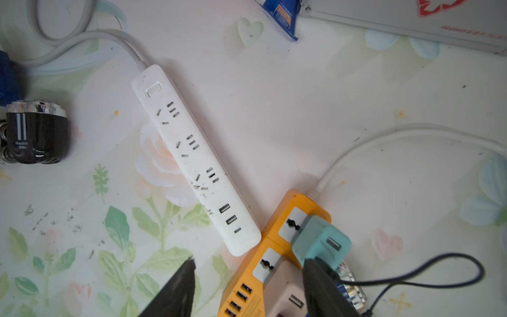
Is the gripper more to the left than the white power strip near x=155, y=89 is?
No
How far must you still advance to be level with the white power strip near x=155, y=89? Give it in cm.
Projected onto the approach axis, the distance from the fingertips to the white power strip near x=155, y=89 comes to 15.5 centimeters.
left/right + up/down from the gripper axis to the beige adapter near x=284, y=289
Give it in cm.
To line the gripper up with the beige adapter near x=284, y=289 in its own frame, it should move 2.9 centimeters to the right and 6.4 centimeters down.
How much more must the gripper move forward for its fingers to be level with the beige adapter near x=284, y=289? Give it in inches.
For the fingertips to be even with the beige adapter near x=284, y=289, the arm must advance 1.1 inches.
